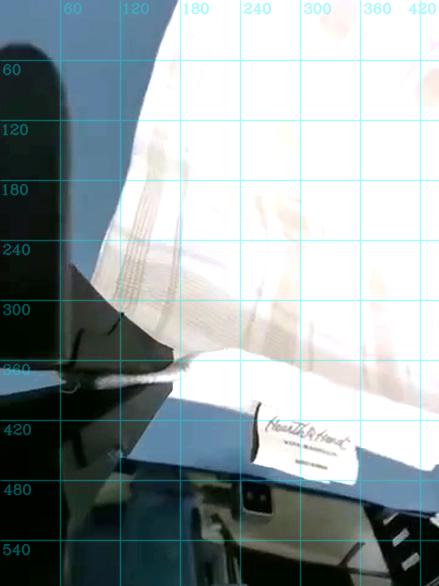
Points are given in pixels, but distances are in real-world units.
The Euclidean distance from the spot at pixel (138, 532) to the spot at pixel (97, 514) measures 5.8 inches.
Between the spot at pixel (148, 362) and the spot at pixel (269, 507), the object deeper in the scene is the spot at pixel (269, 507).
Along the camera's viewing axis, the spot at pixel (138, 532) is 33.7 inches out.
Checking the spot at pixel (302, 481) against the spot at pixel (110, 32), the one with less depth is the spot at pixel (110, 32).
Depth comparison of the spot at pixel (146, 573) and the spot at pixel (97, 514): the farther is the spot at pixel (97, 514).
